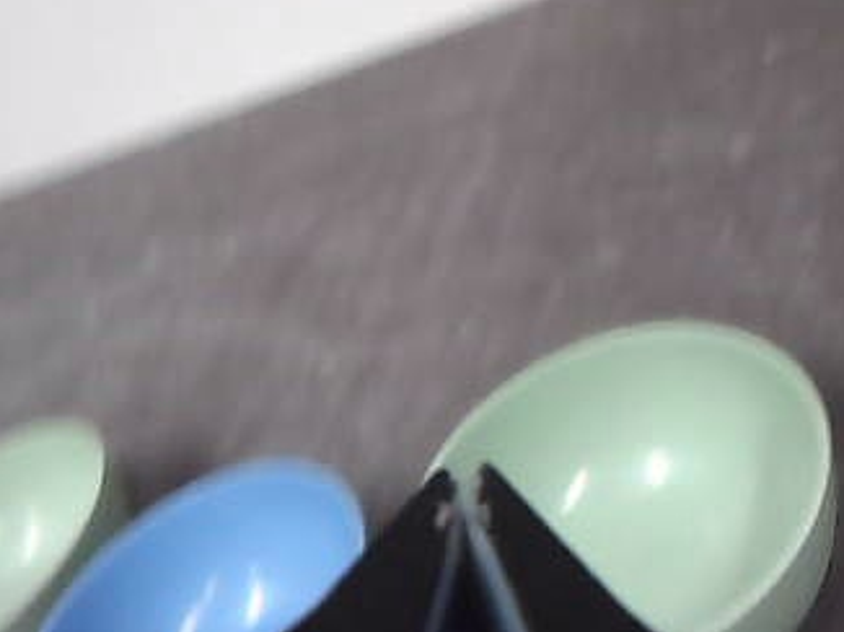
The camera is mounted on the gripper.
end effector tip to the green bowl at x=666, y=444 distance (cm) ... 28.3
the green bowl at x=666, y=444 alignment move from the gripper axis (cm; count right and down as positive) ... (7.1, 13.0)
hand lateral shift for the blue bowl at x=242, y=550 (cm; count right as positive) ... -8.5
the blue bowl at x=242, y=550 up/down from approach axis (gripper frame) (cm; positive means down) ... 18.9
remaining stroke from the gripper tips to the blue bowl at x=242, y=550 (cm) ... 26.4
